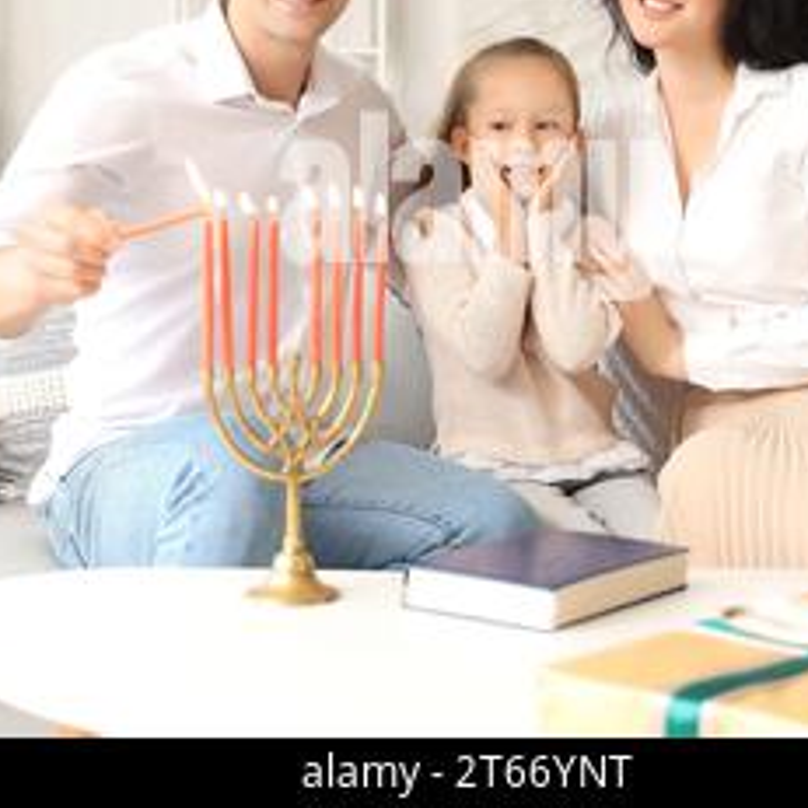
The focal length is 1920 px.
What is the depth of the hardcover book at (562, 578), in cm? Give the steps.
Edges: (403, 578), (688, 578)
Physical span ≈ 21.6 cm
Span in pixels = 688 - 403 = 285 px
Depth = focal length · physical span / span in pixels = 1920 · 21.6 / 285 = 145.5 cm
